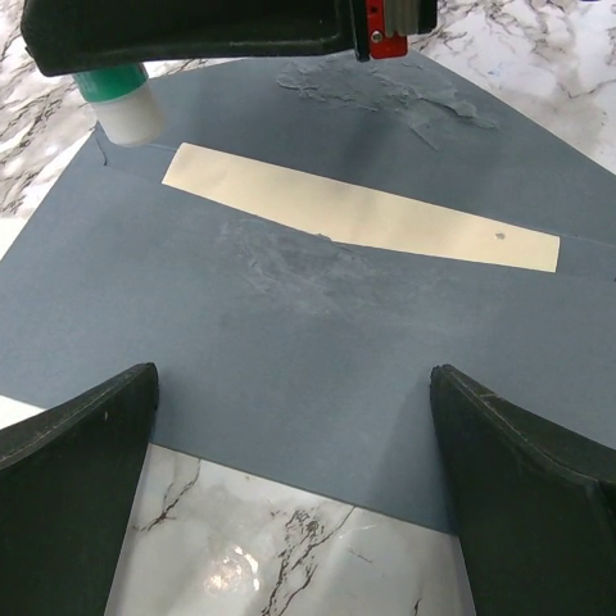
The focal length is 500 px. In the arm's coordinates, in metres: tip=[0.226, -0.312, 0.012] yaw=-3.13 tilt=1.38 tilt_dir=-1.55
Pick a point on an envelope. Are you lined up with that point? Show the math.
Envelope: pixel (294, 340)
Going straight down, the gripper lands at: (293, 382)
Gap right in the picture ≈ 0.000 m
Gap up in the picture ≈ 0.014 m
Picture right, in the arm's axes = (cos(yaw), sin(yaw)) = (cos(-3.13), sin(-3.13)) = (-1.000, -0.012)
Picture up, in the arm's axes = (-sin(yaw), cos(yaw)) = (0.012, -1.000)
Move = gap right × picture right + gap up × picture up = 0.000 × (-1.000, -0.012) + 0.014 × (0.012, -1.000) = (0.000, -0.014) m
Goal = tip + move = (0.226, -0.312) + (0.000, -0.014) = (0.226, -0.326) m
Distance to move = √(0.000² + (-0.014)²) = 0.014 m
Lined up (within 0.02 m)? 0.014 < 0.02, so yes
